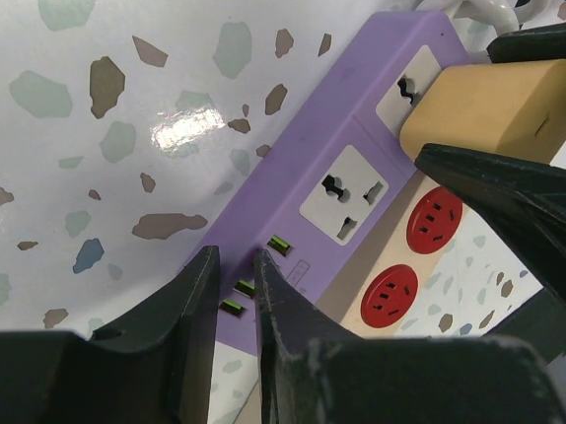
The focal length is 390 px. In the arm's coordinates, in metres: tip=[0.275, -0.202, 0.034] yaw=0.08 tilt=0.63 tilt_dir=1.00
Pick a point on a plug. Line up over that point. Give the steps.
Plug: pixel (492, 108)
Going straight down, the gripper lands at: (232, 249)
Gap right in the image ≈ 0.075 m
Gap up in the image ≈ 0.056 m
Image right, in the arm's axes = (cos(yaw), sin(yaw)) = (cos(0.08), sin(0.08)) = (0.997, 0.080)
Image up, in the arm's axes = (-sin(yaw), cos(yaw)) = (-0.080, 0.997)
Move = gap right × image right + gap up × image up = 0.075 × (0.997, 0.080) + 0.056 × (-0.080, 0.997) = (0.070, 0.062) m
Goal = tip + move = (0.275, -0.202) + (0.070, 0.062) = (0.345, -0.140) m
Distance to move = √(0.070² + 0.062²) = 0.094 m
Lined up to begin with (within 0.02 m)? 0.094 ≥ 0.02, so no
